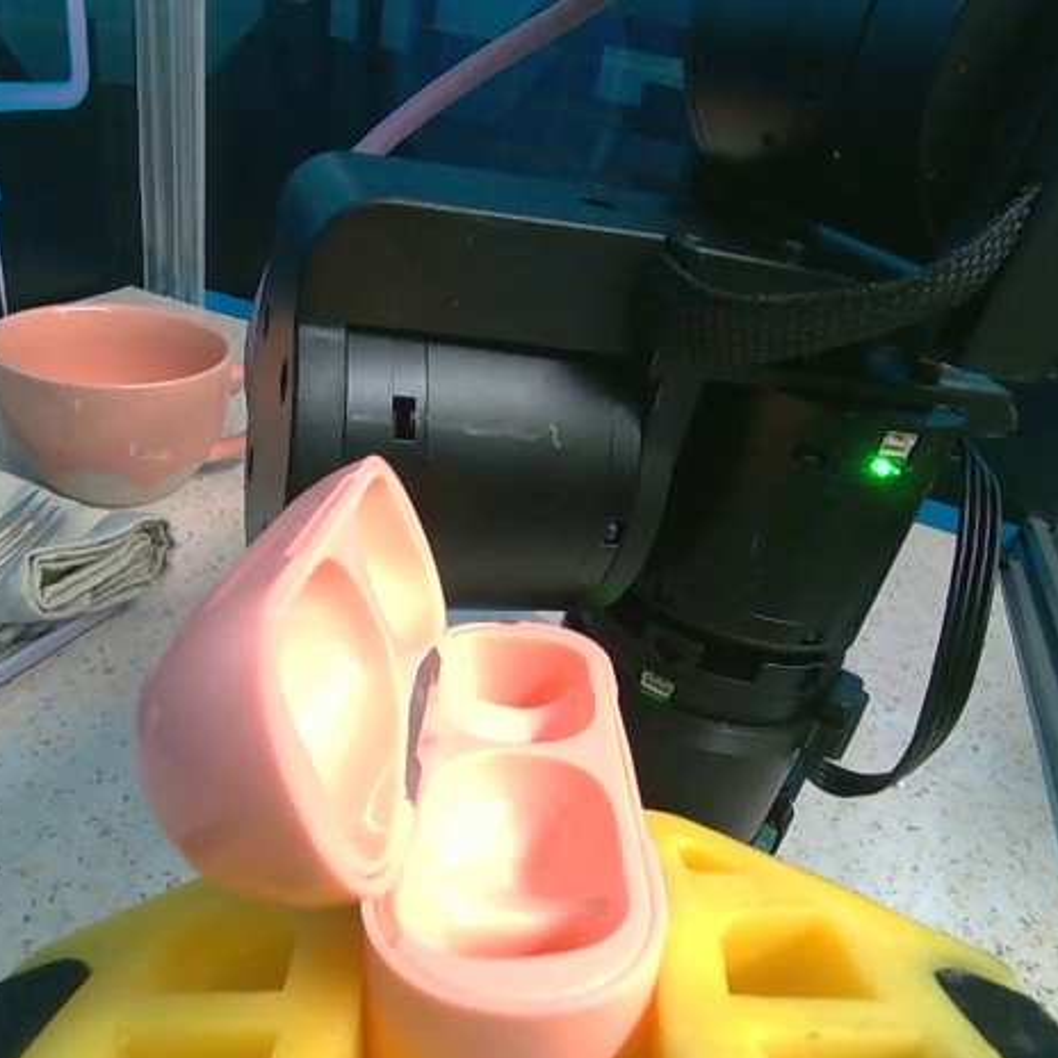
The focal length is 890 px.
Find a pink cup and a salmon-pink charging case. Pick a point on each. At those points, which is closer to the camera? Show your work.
Pink cup: at (112, 393), depth ≈ 39.9 cm
Salmon-pink charging case: at (473, 808), depth ≈ 6.9 cm
Depths: 6.9 < 39.9
Closer to the camera: salmon-pink charging case
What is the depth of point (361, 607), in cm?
7.5
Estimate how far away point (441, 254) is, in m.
0.116
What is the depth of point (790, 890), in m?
0.070
